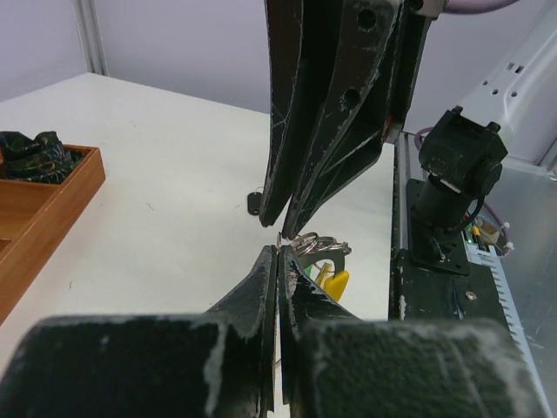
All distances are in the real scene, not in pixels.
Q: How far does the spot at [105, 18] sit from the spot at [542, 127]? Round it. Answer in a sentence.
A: In the real scene, the spot at [542, 127] and the spot at [105, 18] are separated by 93 cm, point to point.
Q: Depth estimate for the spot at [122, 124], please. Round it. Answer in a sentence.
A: The spot at [122, 124] lies at roughly 60 cm from the camera.
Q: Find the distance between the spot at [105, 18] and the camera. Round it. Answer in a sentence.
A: From the lens, the spot at [105, 18] is about 74 cm away.
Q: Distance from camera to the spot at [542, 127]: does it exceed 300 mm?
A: Yes.
